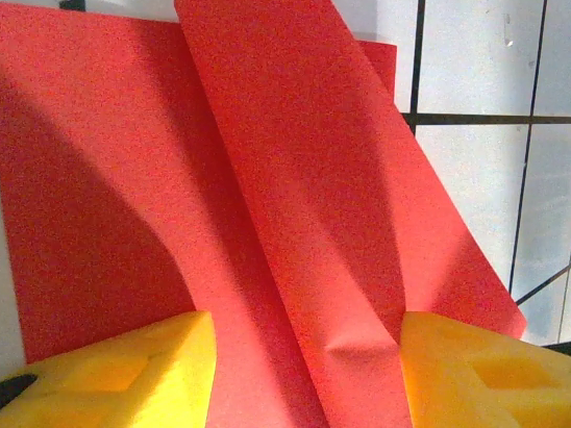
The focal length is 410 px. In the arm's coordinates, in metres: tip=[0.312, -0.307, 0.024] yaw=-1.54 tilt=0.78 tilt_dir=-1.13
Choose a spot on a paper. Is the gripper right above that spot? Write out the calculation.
Paper: at (297, 219)
Going straight down, the gripper lands at: (305, 330)
Gap right in the picture ≈ -0.004 m
Gap up in the picture ≈ 0.027 m
Picture right, in the arm's axes = (cos(yaw), sin(yaw)) = (cos(-1.54), sin(-1.54)) = (0.031, -1.000)
Picture up, in the arm's axes = (-sin(yaw), cos(yaw)) = (1.000, 0.031)
Move = gap right * picture right + gap up * picture up = -0.004 * (0.031, -1.000) + 0.027 * (1.000, 0.031) = (0.027, 0.005) m
New position = tip + move = (0.312, -0.307) + (0.027, 0.005) = (0.339, -0.302) m
Length of the move = sqrt(0.027^2 + 0.005^2) = 0.027 m
Lined up (within 0.02 m)? 0.027 >= 0.02, so no
